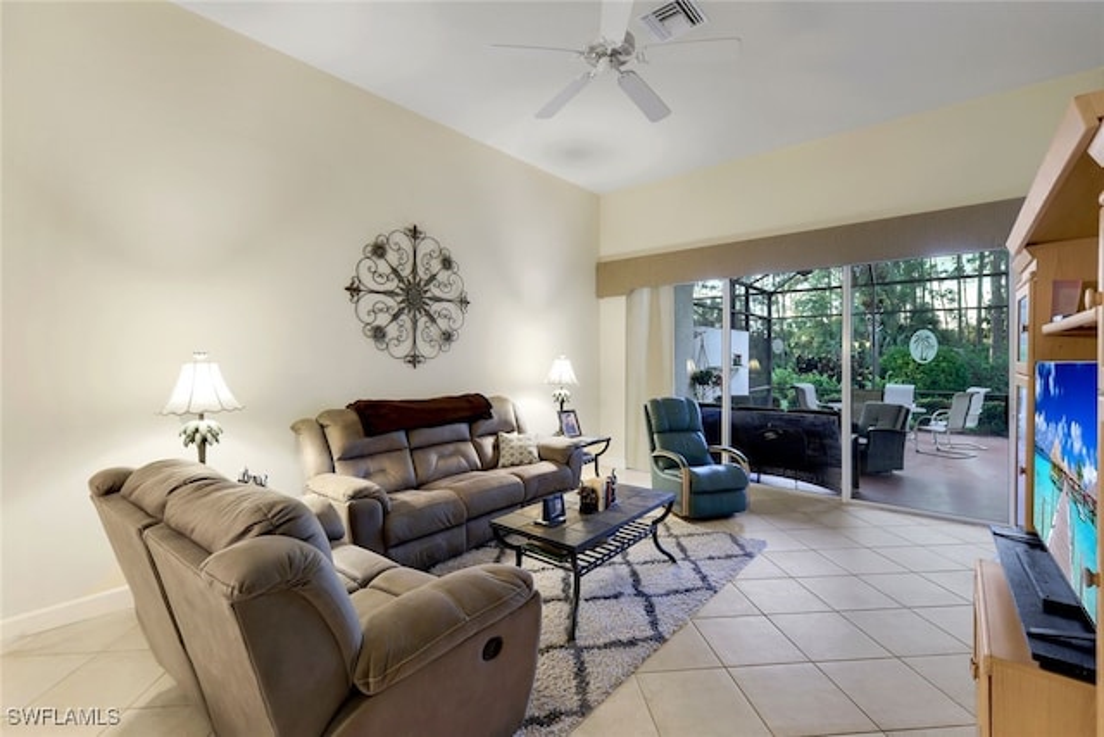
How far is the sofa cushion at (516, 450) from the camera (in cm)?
403.5
